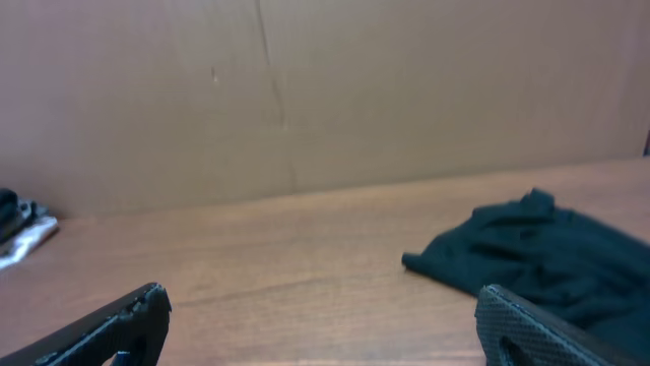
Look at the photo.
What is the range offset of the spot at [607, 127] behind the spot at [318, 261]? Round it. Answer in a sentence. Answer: Measured from the camera, the spot at [607, 127] sits behind the spot at [318, 261] by 14 cm.
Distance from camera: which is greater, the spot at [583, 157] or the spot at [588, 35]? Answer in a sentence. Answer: Given the spot at [583, 157] and the spot at [588, 35], the farther one from the lens is the spot at [583, 157].
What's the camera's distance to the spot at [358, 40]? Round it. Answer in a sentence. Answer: The z-distance from the camera to the spot at [358, 40] is 55 cm.
